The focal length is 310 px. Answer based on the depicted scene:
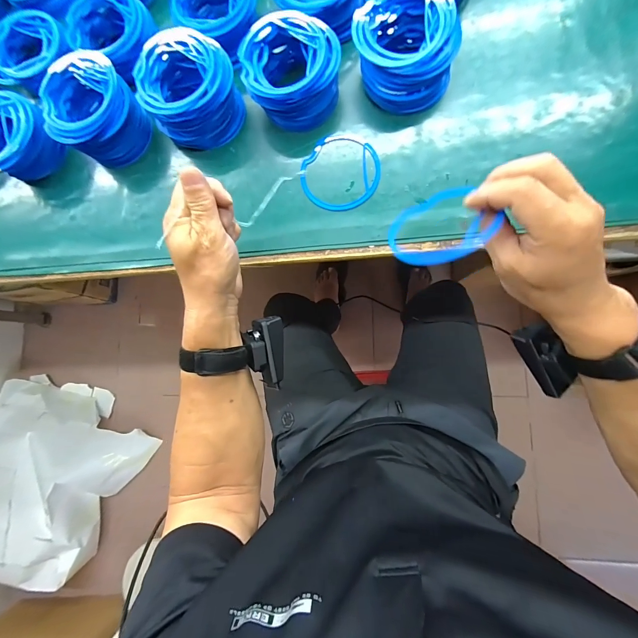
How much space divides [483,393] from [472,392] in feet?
0.082

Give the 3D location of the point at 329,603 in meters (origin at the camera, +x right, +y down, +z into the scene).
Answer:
(0.007, 0.184, 0.200)

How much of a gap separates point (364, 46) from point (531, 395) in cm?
108.5

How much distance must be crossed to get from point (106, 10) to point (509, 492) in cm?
87.3

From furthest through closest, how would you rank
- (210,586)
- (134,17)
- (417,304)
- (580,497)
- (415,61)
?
(580,497), (417,304), (134,17), (415,61), (210,586)

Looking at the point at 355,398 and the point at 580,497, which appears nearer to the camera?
the point at 355,398

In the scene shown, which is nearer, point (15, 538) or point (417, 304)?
point (417, 304)

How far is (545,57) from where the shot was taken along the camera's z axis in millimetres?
350

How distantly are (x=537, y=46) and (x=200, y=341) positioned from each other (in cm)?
49.3

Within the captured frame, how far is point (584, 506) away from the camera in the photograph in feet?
2.854

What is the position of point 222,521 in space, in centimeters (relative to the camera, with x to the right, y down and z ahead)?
(-8.7, 18.3, 28.0)

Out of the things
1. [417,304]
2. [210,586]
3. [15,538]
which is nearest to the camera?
[210,586]

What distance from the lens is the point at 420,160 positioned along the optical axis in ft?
1.172

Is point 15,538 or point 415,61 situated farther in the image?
point 15,538

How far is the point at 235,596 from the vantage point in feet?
0.705

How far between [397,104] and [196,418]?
41.5 centimetres

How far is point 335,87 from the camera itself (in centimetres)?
37.0

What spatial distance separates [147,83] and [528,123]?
43.4 cm

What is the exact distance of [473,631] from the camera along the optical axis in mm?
175

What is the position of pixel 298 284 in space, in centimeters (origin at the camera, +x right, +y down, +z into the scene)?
(-6.9, -11.4, 102.3)

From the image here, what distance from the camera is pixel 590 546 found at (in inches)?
33.53

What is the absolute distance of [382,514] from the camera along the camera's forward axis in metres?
0.285

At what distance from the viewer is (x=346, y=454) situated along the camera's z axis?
43.4 cm
